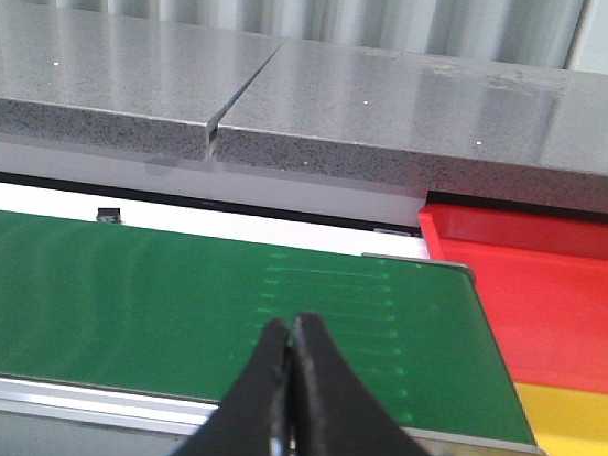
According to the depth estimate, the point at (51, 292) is 31 cm from the camera.
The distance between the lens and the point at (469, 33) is 102 cm.
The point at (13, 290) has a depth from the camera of 30 cm.
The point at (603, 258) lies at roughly 55 cm from the camera.
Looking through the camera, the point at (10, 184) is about 58 cm away.
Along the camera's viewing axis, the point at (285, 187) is 56 cm out.
